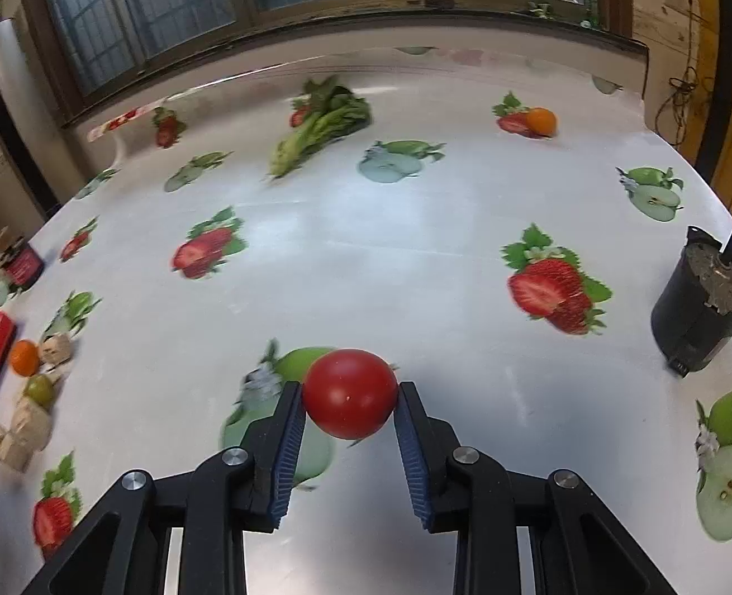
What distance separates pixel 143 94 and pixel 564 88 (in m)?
1.67

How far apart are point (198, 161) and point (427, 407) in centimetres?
43.7

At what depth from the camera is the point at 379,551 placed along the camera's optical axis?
119 mm

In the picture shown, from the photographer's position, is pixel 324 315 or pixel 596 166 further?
pixel 596 166

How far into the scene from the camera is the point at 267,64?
1.02 meters

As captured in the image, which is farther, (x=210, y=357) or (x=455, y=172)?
(x=455, y=172)

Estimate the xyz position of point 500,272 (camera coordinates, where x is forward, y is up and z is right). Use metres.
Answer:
(0.210, 0.016, 0.087)

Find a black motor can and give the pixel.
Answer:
(702, 310)

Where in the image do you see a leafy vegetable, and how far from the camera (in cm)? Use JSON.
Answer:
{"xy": [322, 125], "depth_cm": 34.9}

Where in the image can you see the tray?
(0, 349)

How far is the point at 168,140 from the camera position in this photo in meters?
0.47

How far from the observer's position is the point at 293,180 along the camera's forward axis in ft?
1.04

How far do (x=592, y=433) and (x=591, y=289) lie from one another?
0.10 meters

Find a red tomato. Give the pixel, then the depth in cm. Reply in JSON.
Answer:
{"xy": [351, 392], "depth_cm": 10.5}

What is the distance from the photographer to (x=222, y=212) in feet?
1.00

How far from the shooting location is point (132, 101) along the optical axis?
1182mm

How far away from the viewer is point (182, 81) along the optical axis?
109.4 cm

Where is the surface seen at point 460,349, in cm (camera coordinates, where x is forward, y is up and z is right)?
(17.9, -2.8, 5.1)

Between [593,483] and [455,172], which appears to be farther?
[455,172]

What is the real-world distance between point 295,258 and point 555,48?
1107 mm

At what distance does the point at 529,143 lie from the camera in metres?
0.32
